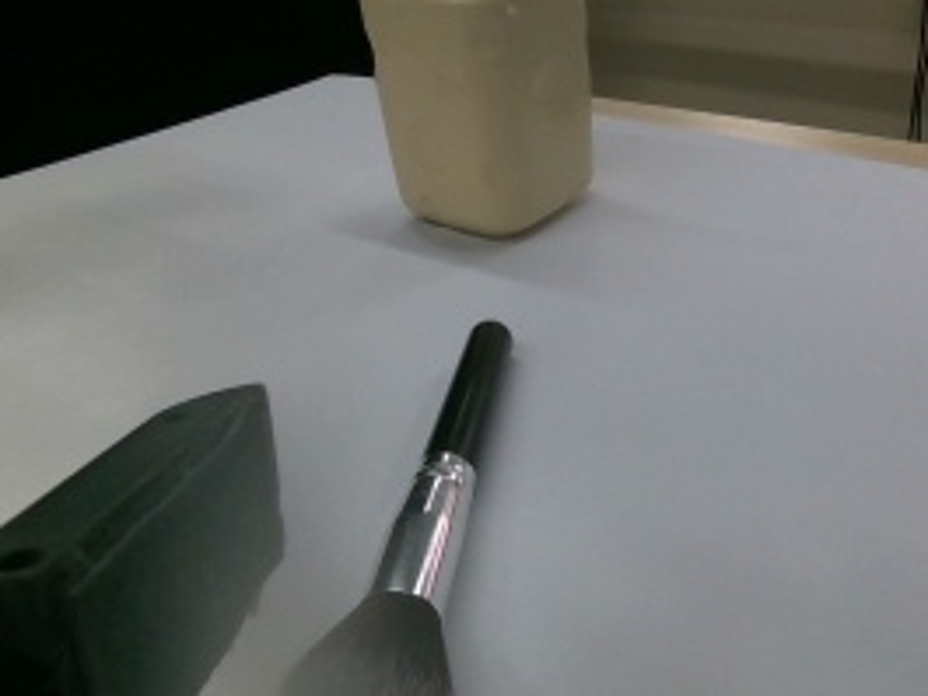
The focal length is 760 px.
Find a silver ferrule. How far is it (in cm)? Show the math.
Location: (421, 557)
Endpoints: (401, 518), (461, 537)
Size in pixels = √((461 − 401)² + (537 − 518)²) = 63 px
Actual size ≈ 1.6 cm
Depth = focal length × actual size / size in pixels = 760 × 1.6 / 63 = 19.3 cm
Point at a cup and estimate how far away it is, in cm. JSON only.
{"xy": [478, 29], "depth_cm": 30.5}
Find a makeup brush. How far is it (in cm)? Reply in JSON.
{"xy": [369, 687], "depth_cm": 15.8}
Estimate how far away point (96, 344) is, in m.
0.31
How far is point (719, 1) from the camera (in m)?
1.49
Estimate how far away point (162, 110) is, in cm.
80.5
